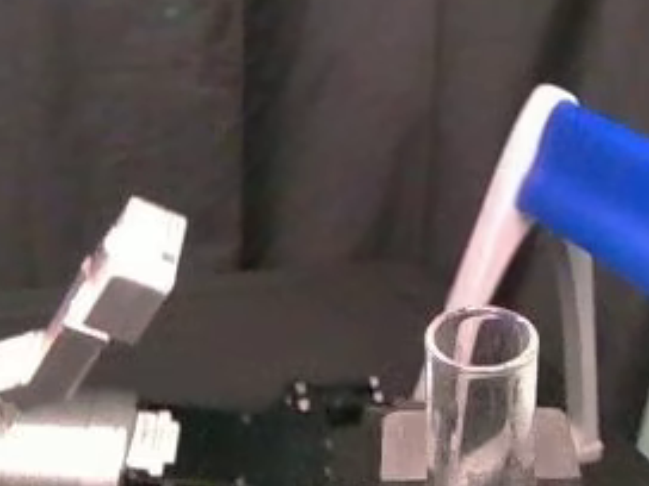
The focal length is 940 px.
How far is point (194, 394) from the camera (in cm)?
71.8
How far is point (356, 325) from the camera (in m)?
0.846
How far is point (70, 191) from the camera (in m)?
0.842
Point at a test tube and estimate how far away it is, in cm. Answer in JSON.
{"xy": [483, 349], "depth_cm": 14.0}
